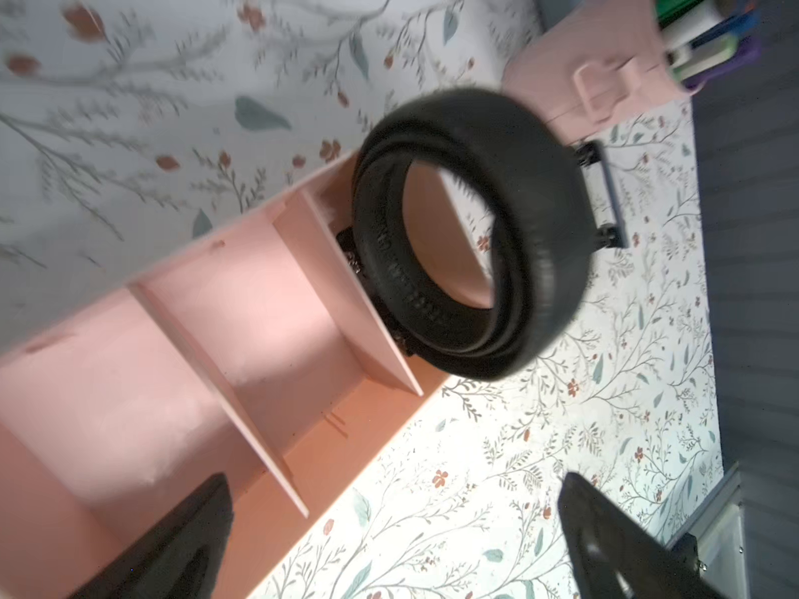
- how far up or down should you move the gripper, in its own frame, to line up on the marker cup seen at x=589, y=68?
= Up by 0.119 m.
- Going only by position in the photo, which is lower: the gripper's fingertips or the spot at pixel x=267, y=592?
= The spot at pixel x=267, y=592.
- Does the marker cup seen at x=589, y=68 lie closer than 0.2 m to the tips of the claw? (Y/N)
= N.
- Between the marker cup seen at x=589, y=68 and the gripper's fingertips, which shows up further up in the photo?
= The marker cup seen at x=589, y=68.
